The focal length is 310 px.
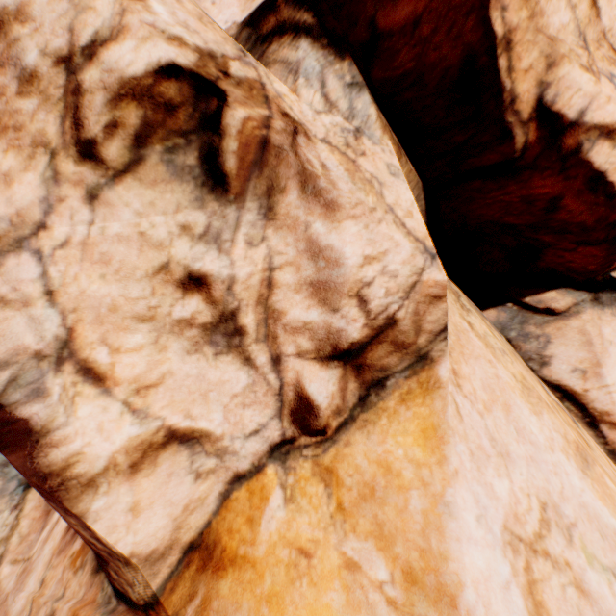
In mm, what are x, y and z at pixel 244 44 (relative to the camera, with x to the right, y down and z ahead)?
(-1107, -4621, 5406)

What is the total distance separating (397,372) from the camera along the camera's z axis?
4.73 meters

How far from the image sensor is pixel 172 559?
4.21m

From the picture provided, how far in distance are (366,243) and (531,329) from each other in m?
5.74

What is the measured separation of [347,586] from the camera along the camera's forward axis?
3689 millimetres

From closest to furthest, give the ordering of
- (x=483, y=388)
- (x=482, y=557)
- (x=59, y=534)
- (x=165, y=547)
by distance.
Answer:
(x=482, y=557), (x=165, y=547), (x=483, y=388), (x=59, y=534)

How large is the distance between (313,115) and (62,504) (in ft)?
21.6

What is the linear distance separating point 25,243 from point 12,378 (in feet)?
5.69

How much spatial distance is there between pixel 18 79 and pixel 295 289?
4.18 metres

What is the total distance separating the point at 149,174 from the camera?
3.88m

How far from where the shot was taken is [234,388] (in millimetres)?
4629

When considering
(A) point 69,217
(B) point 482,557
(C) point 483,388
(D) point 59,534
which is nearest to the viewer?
(B) point 482,557

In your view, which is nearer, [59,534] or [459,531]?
[459,531]

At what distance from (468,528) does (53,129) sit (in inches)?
272

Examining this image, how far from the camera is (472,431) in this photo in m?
4.66

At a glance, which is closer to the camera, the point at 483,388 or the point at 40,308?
the point at 40,308

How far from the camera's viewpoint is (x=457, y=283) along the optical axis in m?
8.09

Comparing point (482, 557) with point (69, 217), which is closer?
point (482, 557)

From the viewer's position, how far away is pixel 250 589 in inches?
158

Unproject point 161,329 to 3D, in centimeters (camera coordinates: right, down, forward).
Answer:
(-209, 31, 438)

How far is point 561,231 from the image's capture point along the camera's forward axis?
632cm

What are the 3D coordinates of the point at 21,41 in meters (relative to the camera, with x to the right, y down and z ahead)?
(-3.39, -3.15, 3.64)

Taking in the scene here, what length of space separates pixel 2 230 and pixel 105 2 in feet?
9.82
